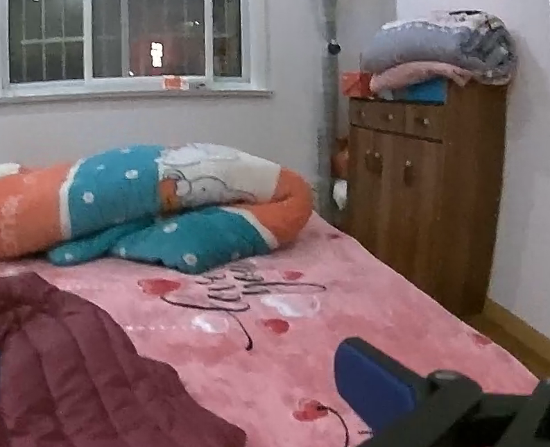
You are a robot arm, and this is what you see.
Q: Which one is more in the foreground, pixel (41, 46) or pixel (127, 313)? Answer in a sentence.
A: Pixel (127, 313) sits closer.
Q: Check which of pixel (453, 138) and pixel (327, 205) is farther from the camera. Answer in a sentence.
A: Pixel (327, 205) is farther.
Q: How far is pixel (106, 141) from where the picture was taken? (Unit: cm) Tell me briefly.
A: Estimated at 236 centimetres.
Q: Compute the depth of pixel (333, 107) in camera coordinates. (Unit: cm) Tell me briefly.
A: About 251 centimetres from the camera.
Q: At what distance from the camera does pixel (77, 49) appear? (Unit: cm) Answer in a sentence.
A: It's roughly 234 centimetres from the lens.
